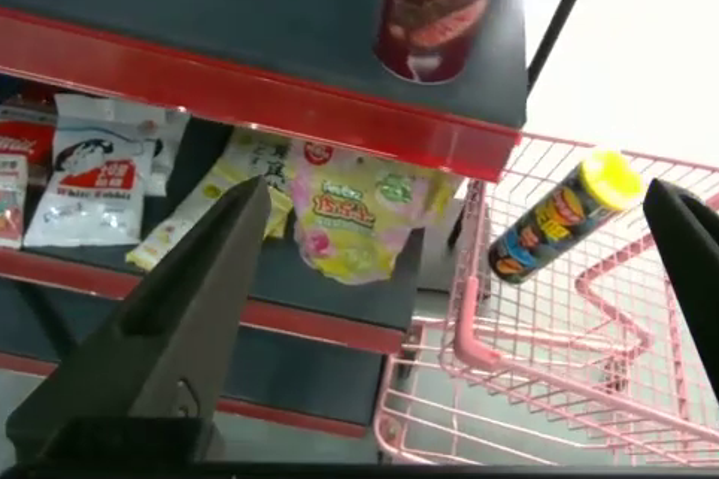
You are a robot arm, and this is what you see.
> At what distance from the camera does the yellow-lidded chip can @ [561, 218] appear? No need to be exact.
That's 51 cm.
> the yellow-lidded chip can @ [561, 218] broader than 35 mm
Yes
